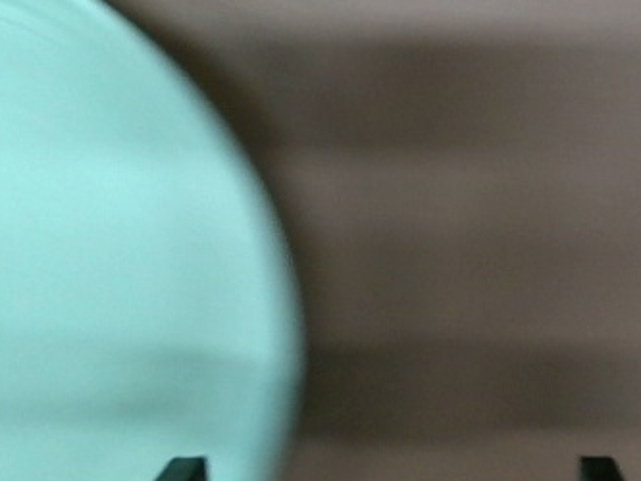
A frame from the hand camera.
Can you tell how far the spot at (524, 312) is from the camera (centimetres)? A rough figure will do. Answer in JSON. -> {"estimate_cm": 21}
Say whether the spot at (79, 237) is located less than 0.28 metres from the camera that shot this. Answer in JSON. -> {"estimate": true}
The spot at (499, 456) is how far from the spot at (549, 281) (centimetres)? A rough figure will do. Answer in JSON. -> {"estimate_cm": 6}
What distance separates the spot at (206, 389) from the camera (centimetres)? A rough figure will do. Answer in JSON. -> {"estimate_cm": 21}
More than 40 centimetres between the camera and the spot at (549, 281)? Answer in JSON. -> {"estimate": false}
